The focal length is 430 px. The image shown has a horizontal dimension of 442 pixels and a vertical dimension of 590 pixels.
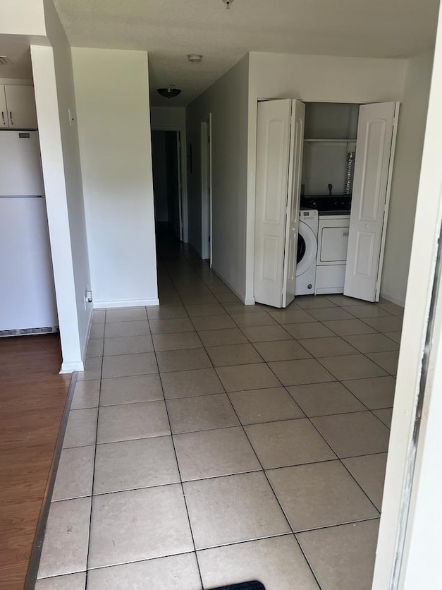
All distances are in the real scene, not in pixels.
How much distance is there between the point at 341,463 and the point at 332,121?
4337mm

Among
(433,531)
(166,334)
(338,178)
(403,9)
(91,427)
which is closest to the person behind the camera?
(433,531)

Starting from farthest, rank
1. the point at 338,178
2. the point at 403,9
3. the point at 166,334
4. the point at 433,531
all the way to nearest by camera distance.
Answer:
the point at 338,178 > the point at 166,334 > the point at 403,9 > the point at 433,531

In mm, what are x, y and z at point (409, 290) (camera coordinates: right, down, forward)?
(319, -8, 735)

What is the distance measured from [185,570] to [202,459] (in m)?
0.61

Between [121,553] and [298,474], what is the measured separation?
0.84m

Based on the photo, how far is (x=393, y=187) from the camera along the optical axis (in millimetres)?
4454

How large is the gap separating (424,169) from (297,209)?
3721mm

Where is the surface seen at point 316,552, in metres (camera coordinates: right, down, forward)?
(0.36, 0.95, 1.60)

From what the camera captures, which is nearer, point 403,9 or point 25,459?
point 25,459

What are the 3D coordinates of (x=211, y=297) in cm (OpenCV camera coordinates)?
(-10, 3, 484)

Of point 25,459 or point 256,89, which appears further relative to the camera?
point 256,89

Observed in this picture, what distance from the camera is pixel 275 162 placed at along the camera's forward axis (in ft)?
13.4

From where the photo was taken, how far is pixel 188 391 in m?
2.77

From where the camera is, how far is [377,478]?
1.98 meters

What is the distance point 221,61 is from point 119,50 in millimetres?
960

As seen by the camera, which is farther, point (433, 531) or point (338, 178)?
point (338, 178)

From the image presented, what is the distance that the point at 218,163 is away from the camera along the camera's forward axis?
17.6 feet

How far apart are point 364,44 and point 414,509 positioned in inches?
156

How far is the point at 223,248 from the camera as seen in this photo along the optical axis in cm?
541

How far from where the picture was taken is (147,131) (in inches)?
161

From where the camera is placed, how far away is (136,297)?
4.51m

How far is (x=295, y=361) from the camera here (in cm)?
321
